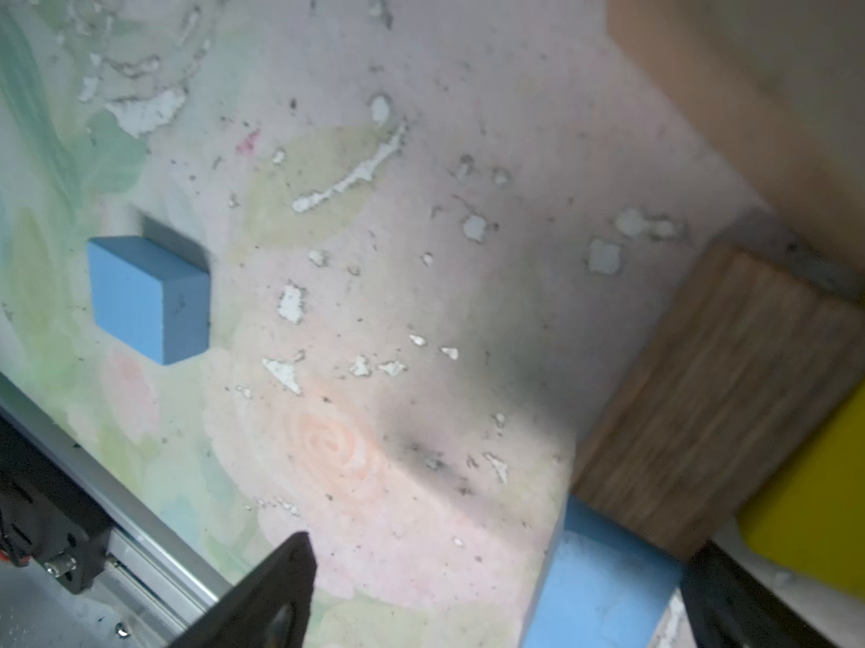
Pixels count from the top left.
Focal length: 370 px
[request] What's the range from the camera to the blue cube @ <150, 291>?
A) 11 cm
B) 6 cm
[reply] A)
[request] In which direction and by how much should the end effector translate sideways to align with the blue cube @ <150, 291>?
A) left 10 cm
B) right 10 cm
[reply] A)
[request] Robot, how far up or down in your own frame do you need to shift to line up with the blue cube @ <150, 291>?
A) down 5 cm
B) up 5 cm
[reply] B)
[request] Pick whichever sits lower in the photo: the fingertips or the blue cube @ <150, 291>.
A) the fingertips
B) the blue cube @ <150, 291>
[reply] A)
